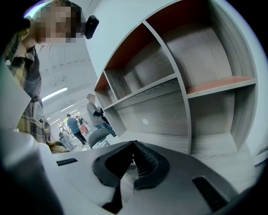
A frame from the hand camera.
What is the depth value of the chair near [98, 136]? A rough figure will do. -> 978 mm
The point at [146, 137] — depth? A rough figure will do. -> 480 mm
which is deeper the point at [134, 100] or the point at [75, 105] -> the point at [75, 105]
